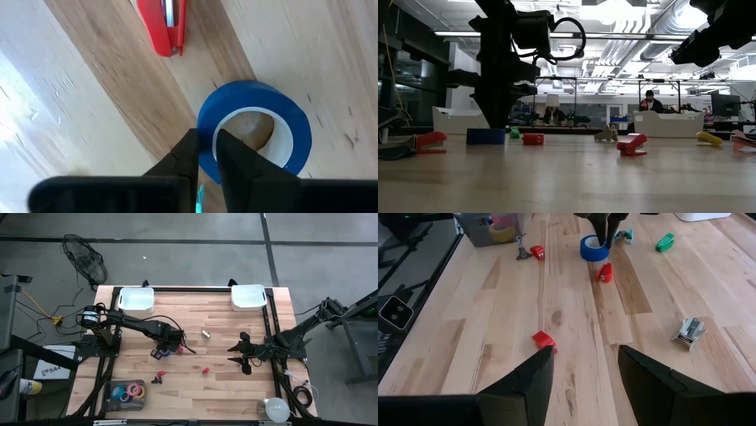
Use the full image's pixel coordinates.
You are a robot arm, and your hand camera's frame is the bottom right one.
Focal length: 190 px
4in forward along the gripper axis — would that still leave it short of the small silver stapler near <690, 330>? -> Yes
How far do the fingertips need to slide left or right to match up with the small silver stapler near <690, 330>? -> Right: 14.8cm
